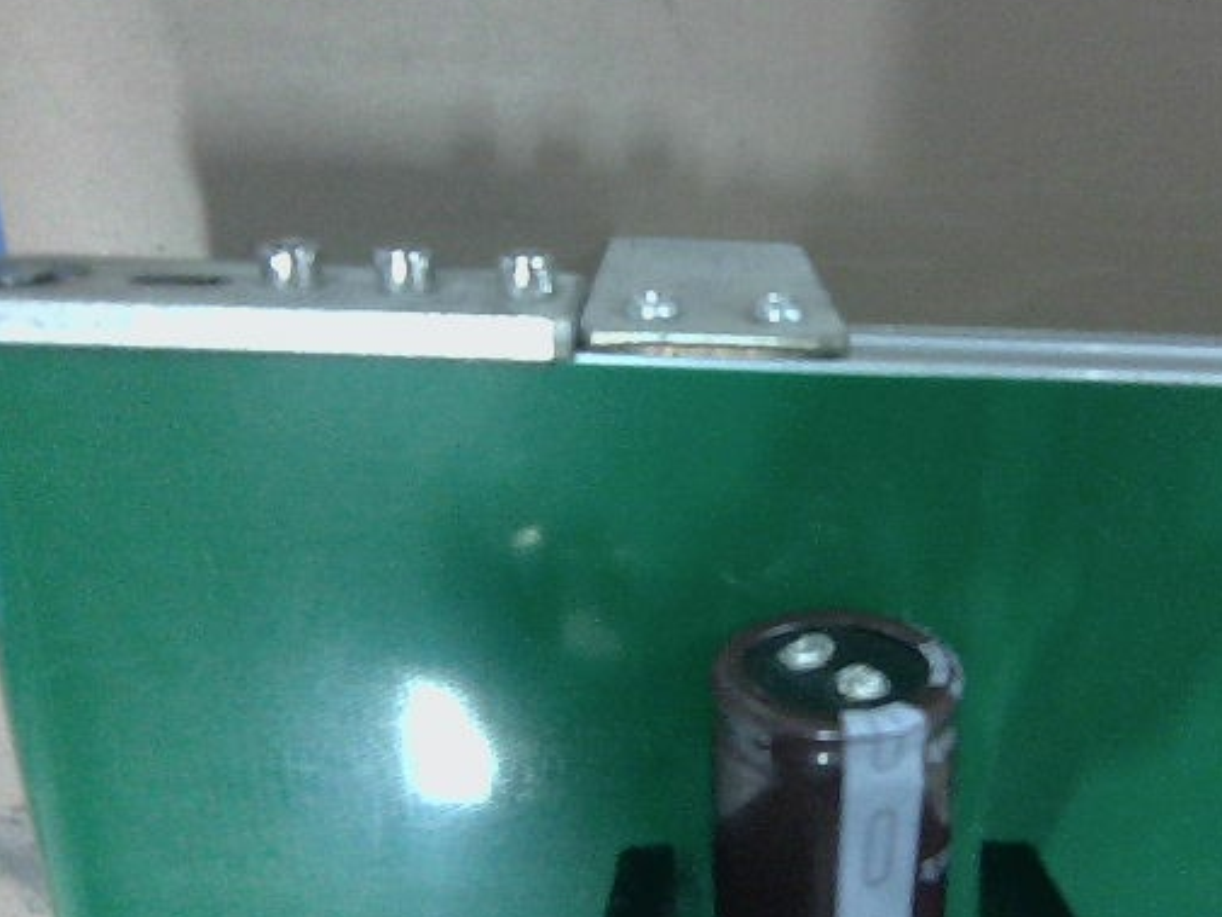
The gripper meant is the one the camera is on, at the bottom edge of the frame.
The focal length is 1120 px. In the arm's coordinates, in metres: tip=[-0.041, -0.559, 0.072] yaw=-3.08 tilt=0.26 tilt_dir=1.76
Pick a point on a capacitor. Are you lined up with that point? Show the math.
Capacitor: pixel (836, 869)
Going straight down, the gripper lands at: (824, 911)
Gap right in the picture ≈ -0.001 m
Gap up in the picture ≈ 0.027 m
Picture right, in the arm's axes = (cos(yaw), sin(yaw)) = (cos(-3.08), sin(-3.08)) = (-0.998, -0.062)
Picture up, in the arm's axes = (-sin(yaw), cos(yaw)) = (0.062, -0.998)
Move = gap right * picture right + gap up * picture up = -0.001 * (-0.998, -0.062) + 0.027 * (0.062, -0.998) = (0.003, -0.027) m
New position = tip + move = (-0.041, -0.559) + (0.003, -0.027) = (-0.038, -0.586) m
Distance to move = sqrt(0.003^2 + (-0.027)^2) = 0.027 m
Lined up (within 0.02 m)? 0.027 >= 0.02, so no
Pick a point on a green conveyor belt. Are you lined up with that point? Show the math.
Green conveyor belt: pixel (1213, 606)
Going straight down, the gripper lands at: (824, 911)
Gap right in the picture ≈ 0.054 m
Gap up in the picture ≈ 0.044 m
Picture right, in the arm's axes = (cos(yaw), sin(yaw)) = (cos(-3.08), sin(-3.08)) = (-0.998, -0.062)
Picture up, in the arm's axes = (-sin(yaw), cos(yaw)) = (0.062, -0.998)
Move = gap right * picture right + gap up * picture up = 0.054 * (-0.998, -0.062) + 0.044 * (0.062, -0.998) = (-0.051, -0.047) m
New position = tip + move = (-0.041, -0.559) + (-0.051, -0.047) = (-0.092, -0.606) m
Distance to move = sqrt((-0.051)^2 + (-0.047)^2) = 0.069 m
Lined up (within 0.02 m)? 0.069 >= 0.02, so no
